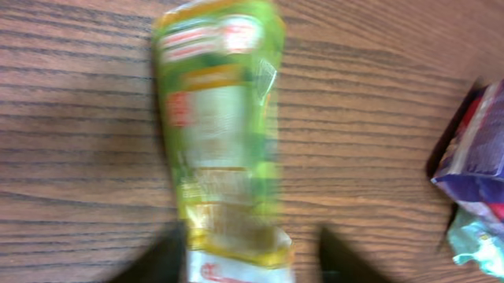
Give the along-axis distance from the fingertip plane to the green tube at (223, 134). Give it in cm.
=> ~2.6 cm
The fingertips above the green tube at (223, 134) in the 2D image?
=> No
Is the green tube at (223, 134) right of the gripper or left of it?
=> Left
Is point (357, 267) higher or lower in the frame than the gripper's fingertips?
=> Lower
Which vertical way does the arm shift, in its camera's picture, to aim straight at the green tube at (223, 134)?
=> Up
